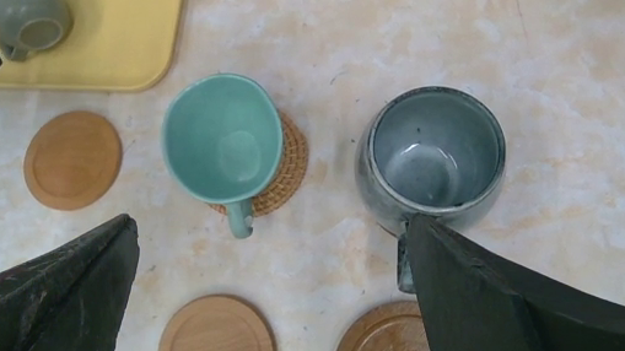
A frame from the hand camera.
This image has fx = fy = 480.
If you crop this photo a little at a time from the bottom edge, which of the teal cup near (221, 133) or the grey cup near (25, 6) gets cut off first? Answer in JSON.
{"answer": "the teal cup"}
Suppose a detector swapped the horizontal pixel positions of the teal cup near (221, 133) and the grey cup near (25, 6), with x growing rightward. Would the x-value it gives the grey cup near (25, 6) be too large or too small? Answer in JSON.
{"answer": "too large"}
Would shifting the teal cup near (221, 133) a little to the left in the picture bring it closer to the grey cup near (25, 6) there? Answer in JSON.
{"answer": "yes"}
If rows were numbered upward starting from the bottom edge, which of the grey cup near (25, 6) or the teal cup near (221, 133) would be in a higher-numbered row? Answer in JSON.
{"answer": "the grey cup"}
